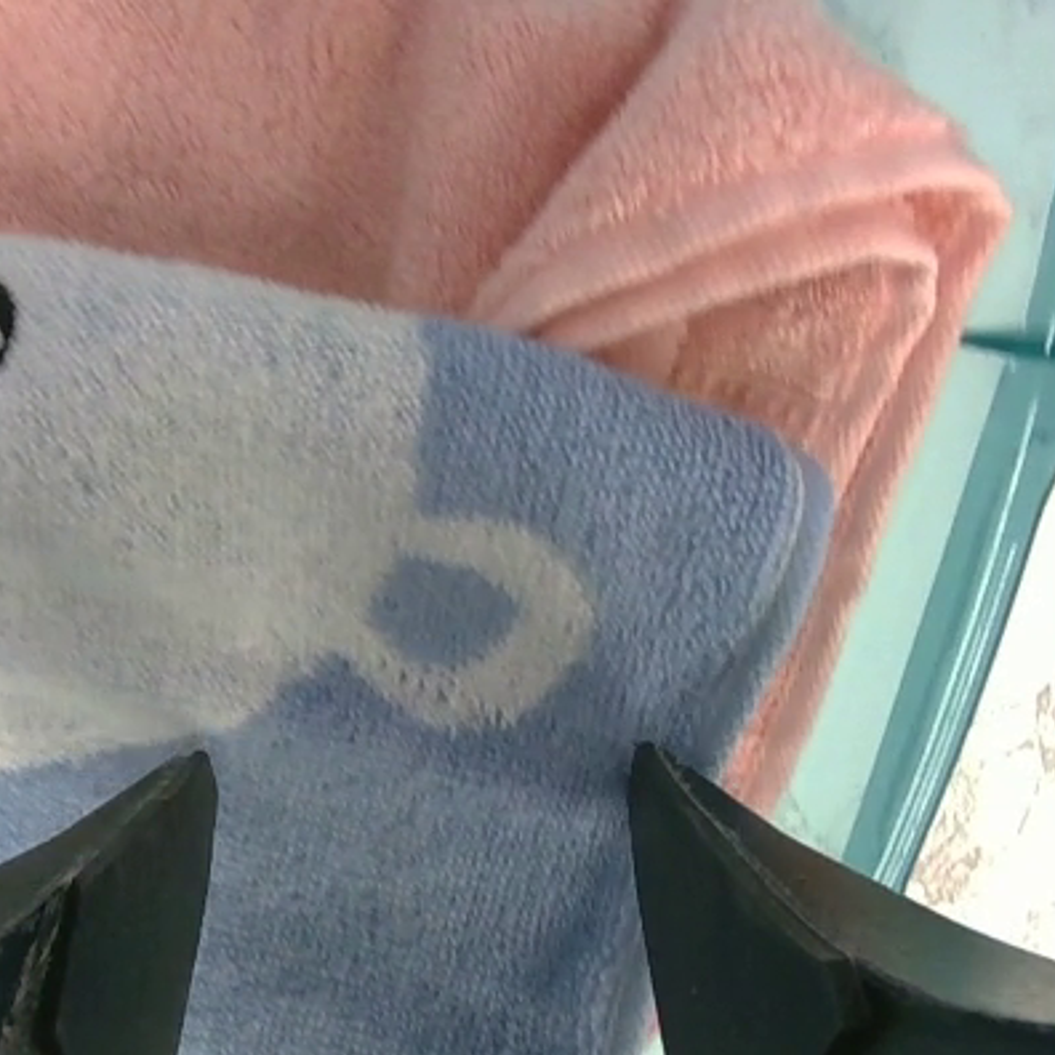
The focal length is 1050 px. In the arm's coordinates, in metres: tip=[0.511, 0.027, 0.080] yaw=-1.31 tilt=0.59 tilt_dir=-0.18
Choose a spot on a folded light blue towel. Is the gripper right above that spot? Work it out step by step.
Folded light blue towel: pixel (440, 907)
Where the gripper would land: (404, 753)
Error right in the picture ~ 0.004 m
Error up in the picture ~ -0.024 m
Picture right, in the arm's axes = (cos(yaw), sin(yaw)) = (cos(-1.31), sin(-1.31)) = (0.258, -0.966)
Picture up, in the arm's axes = (-sin(yaw), cos(yaw)) = (0.966, 0.258)
Move = error right * picture right + error up * picture up = 0.004 * (0.258, -0.966) + (-0.024) * (0.966, 0.258) = (-0.022, -0.010) m
New position = tip + move = (0.511, 0.027) + (-0.022, -0.010) = (0.489, 0.017) m
Length of the move = sqrt((-0.022)**2 + (-0.010)**2) = 0.024 m
Lined up (within 0.02 m)? 0.024 >= 0.02, so no
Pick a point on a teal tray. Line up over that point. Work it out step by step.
Teal tray: pixel (1053, 400)
Where the gripper would land: (404, 753)
Error right in the picture ~ 0.170 m
Error up in the picture ~ 0.039 m
Picture right, in the arm's axes = (cos(yaw), sin(yaw)) = (cos(-1.31), sin(-1.31)) = (0.258, -0.966)
Picture up, in the arm's axes = (-sin(yaw), cos(yaw)) = (0.966, 0.258)
Move = error right * picture right + error up * picture up = 0.170 * (0.258, -0.966) + 0.039 * (0.966, 0.258) = (0.082, -0.154) m
New position = tip + move = (0.511, 0.027) + (0.082, -0.154) = (0.593, -0.127) m
Length of the move = sqrt(0.082**2 + (-0.154)**2) = 0.174 m
Lined up before moving (within 0.02 m)? 0.174 >= 0.02, so no
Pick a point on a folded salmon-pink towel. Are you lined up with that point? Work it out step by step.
Folded salmon-pink towel: pixel (227, 134)
Where the gripper would land: (404, 753)
Error right in the picture ~ -0.016 m
Error up in the picture ~ 0.088 m
Picture right, in the arm's axes = (cos(yaw), sin(yaw)) = (cos(-1.31), sin(-1.31)) = (0.258, -0.966)
Picture up, in the arm's axes = (-sin(yaw), cos(yaw)) = (0.966, 0.258)
Move = error right * picture right + error up * picture up = -0.016 * (0.258, -0.966) + 0.088 * (0.966, 0.258) = (0.081, 0.038) m
New position = tip + move = (0.511, 0.027) + (0.081, 0.038) = (0.592, 0.065) m
Length of the move = sqrt(0.081**2 + 0.038**2) = 0.089 m
Lined up (within 0.02 m)? 0.089 >= 0.02, so no
